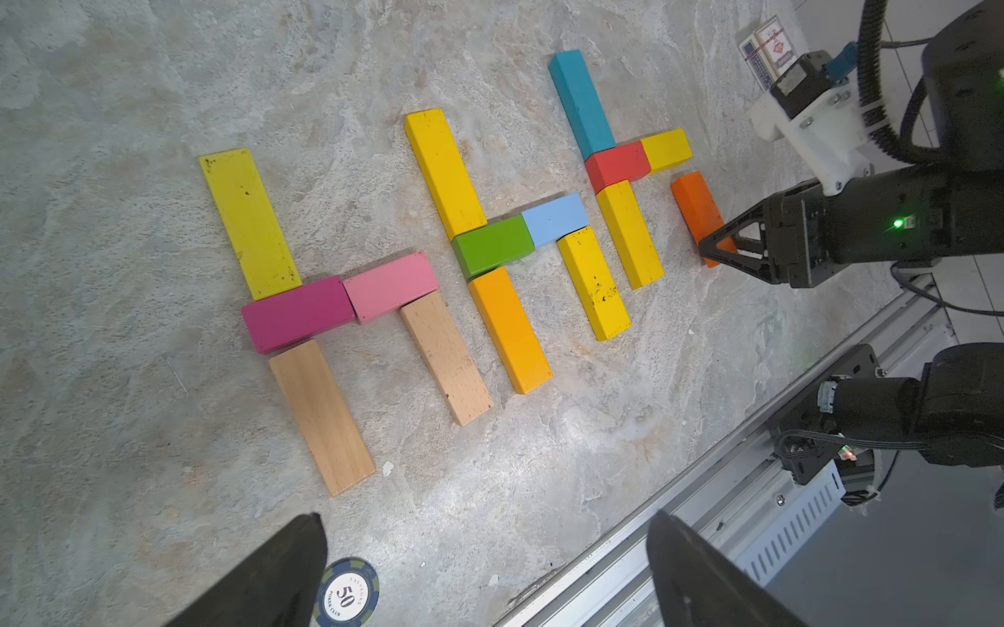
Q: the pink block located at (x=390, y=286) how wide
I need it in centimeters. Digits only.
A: 3.0
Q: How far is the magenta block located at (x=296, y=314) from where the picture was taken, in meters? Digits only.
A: 0.223
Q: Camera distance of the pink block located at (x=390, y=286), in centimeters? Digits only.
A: 24.7
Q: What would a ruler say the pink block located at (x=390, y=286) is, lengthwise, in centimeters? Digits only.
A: 6.1
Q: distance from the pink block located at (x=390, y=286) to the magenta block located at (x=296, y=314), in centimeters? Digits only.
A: 6.1
